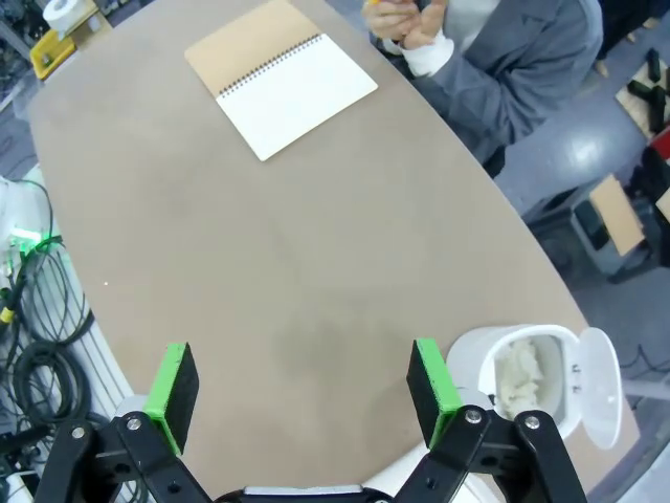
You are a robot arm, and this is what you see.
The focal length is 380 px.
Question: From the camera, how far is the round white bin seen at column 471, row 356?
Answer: approximately 381 millimeters

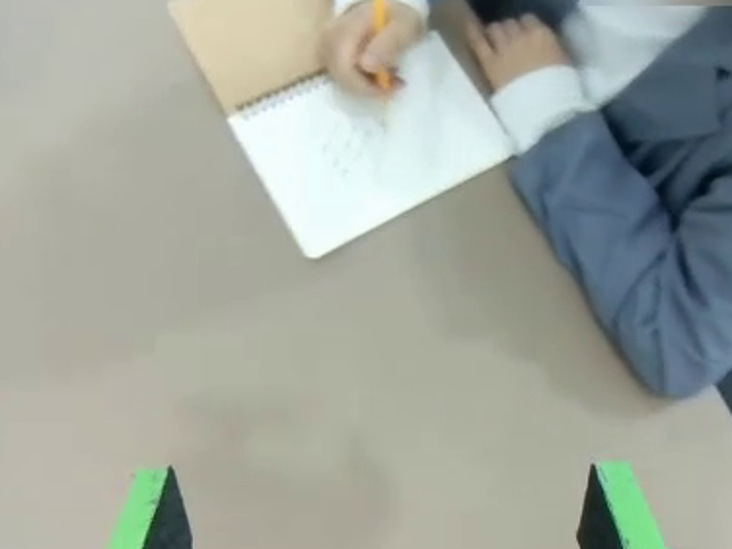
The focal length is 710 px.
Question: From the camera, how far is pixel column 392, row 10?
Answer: approximately 544 millimeters

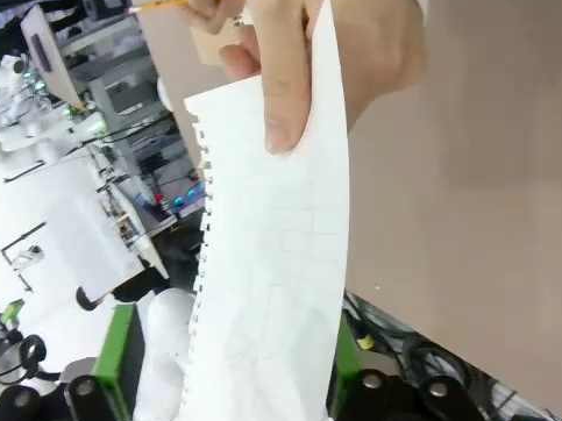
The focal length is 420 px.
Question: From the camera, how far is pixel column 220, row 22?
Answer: approximately 453 millimeters

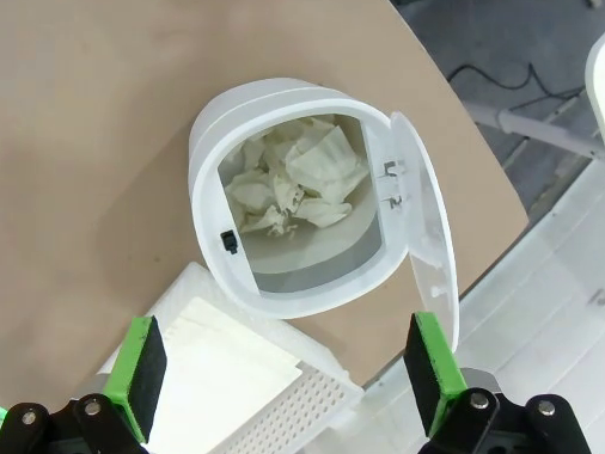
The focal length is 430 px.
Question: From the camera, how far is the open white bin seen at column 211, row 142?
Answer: approximately 229 millimeters

